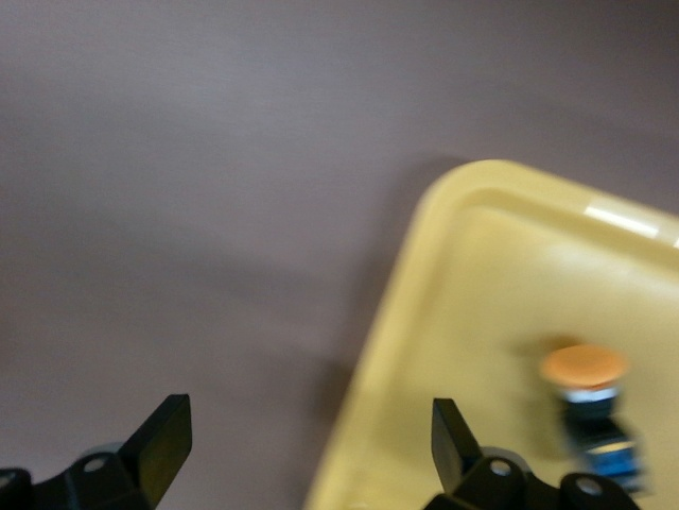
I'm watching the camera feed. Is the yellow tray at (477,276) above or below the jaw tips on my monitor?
above

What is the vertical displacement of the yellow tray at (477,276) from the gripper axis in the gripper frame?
up by 3.8 centimeters

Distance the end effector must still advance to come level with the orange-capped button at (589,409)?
around 5.0 centimeters

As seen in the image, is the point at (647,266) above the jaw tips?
yes

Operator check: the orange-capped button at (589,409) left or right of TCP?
right

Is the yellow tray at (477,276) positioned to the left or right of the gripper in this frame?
right

